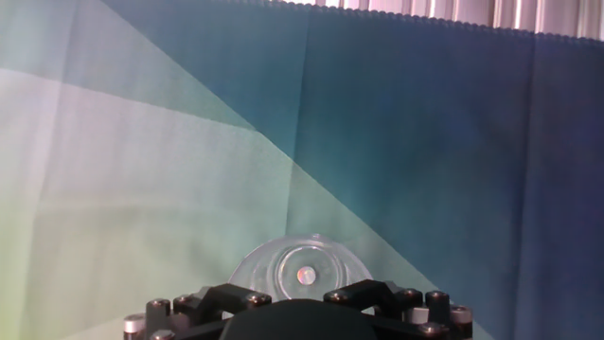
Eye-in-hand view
From the look of it, the spot at (x=397, y=149) is 36.7 cm from the camera.
The depth of the spot at (x=58, y=263) is 35.5 cm.
The real-world distance between the spot at (x=155, y=44) and the spot at (x=499, y=295) is approximately 36.1 cm.
The spot at (x=412, y=186) lies at roughly 36.4 cm from the camera.
The image puts the spot at (x=396, y=271) at a depth of 35.8 cm.
The camera is separated from the spot at (x=499, y=295) by 35.7 cm.
